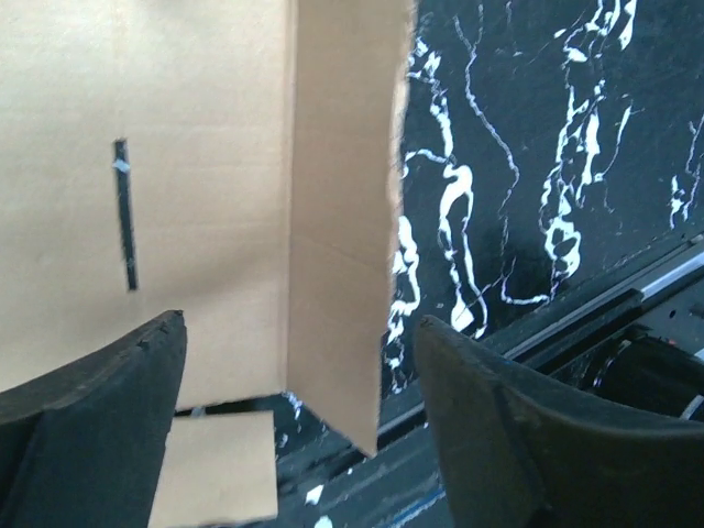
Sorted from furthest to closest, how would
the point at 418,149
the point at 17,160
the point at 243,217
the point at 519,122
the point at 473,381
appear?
the point at 519,122 > the point at 418,149 > the point at 243,217 > the point at 17,160 > the point at 473,381

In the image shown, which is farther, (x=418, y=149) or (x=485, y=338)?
(x=485, y=338)

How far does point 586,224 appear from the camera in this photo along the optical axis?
0.293m

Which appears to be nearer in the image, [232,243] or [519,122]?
[232,243]

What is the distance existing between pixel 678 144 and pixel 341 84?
0.780 feet

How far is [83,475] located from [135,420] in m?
0.024

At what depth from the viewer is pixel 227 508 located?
21.8cm

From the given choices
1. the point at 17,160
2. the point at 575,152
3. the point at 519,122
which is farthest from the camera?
the point at 575,152

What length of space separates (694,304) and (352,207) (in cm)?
31.4

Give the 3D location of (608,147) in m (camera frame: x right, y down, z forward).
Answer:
(0.143, -0.065, 0.279)

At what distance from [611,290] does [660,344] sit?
45 mm

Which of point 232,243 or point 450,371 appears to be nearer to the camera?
point 450,371

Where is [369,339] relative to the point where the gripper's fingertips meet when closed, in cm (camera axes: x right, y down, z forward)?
(2.3, 1.0, 3.8)

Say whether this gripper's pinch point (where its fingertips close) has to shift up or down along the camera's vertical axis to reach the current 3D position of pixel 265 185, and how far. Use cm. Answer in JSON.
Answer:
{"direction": "up", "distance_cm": 5.2}

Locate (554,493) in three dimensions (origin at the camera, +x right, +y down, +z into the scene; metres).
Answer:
(0.027, 0.031, 0.067)

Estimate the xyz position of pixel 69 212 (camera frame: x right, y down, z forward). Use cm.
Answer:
(-10.4, -1.9, 16.5)

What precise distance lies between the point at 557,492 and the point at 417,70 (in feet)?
0.603

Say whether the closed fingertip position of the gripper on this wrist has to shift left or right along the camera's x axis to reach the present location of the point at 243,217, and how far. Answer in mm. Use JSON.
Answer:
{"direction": "left", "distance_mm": 28}

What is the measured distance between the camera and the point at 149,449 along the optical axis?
0.351 ft

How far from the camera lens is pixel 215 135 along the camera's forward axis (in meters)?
0.180

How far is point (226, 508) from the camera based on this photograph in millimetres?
218

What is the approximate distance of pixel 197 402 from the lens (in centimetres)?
21.5

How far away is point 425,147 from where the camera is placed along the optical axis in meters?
0.225

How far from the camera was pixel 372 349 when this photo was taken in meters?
0.185

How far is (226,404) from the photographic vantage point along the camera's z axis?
223mm

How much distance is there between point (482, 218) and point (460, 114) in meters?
0.056

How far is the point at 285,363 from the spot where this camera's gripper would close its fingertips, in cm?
8.7
